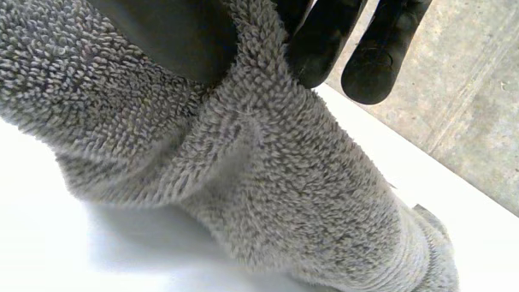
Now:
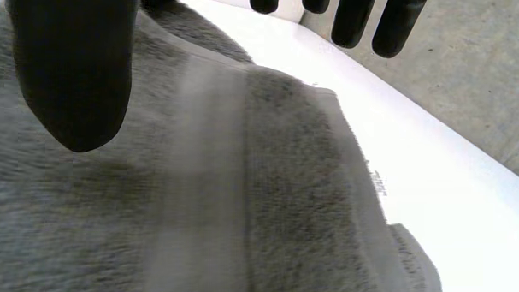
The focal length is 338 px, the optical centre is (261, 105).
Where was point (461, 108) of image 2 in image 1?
[388, 101]
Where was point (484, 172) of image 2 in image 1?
[410, 168]
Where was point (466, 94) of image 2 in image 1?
[392, 87]
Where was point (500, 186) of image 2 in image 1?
[425, 181]
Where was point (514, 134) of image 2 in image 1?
[437, 125]
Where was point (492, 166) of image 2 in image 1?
[419, 159]
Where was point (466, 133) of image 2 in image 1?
[395, 126]
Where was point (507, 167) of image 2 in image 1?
[433, 157]
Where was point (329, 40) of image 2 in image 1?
hidden
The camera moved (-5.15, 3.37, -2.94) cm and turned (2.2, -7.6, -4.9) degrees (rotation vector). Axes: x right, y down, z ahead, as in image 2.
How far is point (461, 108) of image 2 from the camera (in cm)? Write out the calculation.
Same point in image 1: (388, 101)
Lens distortion: small
Corrected for the turn = (388, 101) rotated by (-2.2, 7.6, 4.9) degrees = (442, 128)
Shift in y = 128 − 108 = 20 px
Pixels from centre = 128 − 105 = 23 px
Depth = (focal length × move down − pixels from centre × move ahead) / shift = (338 × 3.37 − 23 × (-2.94)) / 20 = (1139.06 − (-67.62)) / 20 = 1206.68 / 20 = 60.3 cm
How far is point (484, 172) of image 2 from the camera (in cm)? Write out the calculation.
Same point in image 1: (410, 168)
Lens distortion: small
Corrected for the turn = (410, 168) rotated by (-2.2, 7.6, 4.9) degrees = (462, 202)
Shift in y = 202 − 172 = 30 px
Pixels from centre = 202 − 105 = 97 px
Depth = (focal length × move down − pixels from centre × move ahead) / shift = (338 × 3.37 − 97 × (-2.94)) / 30 = (1139.06 − (-285.18)) / 30 = 1424.24 / 30 = 47.5 cm
